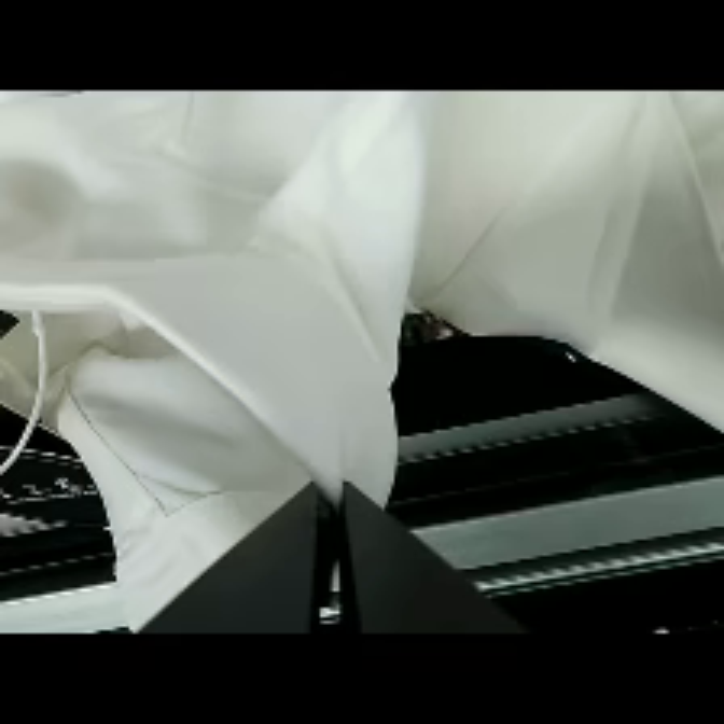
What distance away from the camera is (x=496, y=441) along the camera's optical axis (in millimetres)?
319

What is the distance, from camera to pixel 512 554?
34.0 cm

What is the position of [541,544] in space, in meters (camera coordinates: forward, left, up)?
(0.338, -0.103, -0.065)

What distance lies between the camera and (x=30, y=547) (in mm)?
342

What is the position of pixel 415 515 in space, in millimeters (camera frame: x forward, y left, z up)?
(334, -45, -51)

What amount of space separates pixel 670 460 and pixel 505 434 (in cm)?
7.2

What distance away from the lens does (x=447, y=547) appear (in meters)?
0.339

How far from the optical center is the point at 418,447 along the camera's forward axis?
32.1 centimetres

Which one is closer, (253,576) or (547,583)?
(253,576)

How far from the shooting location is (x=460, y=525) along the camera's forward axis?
33.5cm

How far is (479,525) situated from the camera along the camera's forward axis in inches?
13.18

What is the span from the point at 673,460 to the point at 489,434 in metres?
0.080

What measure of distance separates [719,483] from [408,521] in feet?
0.442

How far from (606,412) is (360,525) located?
186 mm

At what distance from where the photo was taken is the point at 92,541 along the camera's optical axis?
339 mm

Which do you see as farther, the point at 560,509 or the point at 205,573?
the point at 560,509

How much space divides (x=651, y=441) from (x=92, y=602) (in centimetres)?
26.4

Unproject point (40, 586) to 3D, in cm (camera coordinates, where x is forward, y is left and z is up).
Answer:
(35.1, 13.0, -8.7)

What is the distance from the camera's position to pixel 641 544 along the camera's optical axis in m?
0.336

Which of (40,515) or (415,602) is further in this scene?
(40,515)

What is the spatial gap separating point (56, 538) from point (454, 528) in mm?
182
